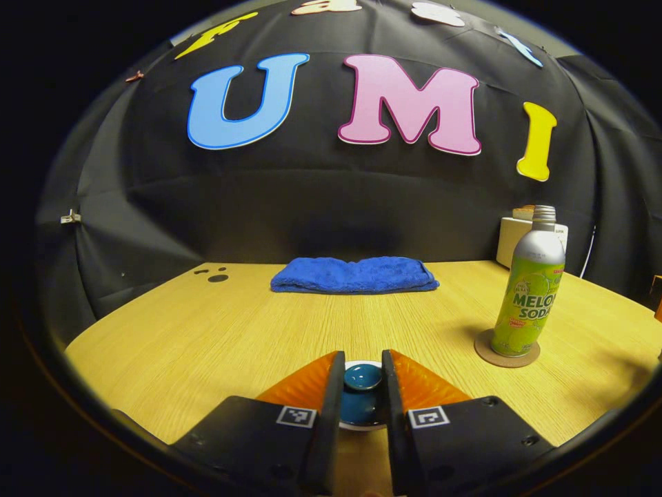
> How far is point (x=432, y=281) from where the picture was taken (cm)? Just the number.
41
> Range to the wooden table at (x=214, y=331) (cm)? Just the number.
28
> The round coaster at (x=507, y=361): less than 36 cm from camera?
yes
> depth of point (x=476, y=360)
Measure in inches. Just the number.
7
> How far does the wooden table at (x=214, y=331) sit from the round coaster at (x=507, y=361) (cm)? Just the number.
39
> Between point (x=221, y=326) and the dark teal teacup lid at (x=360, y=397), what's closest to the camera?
dark teal teacup lid at (x=360, y=397)
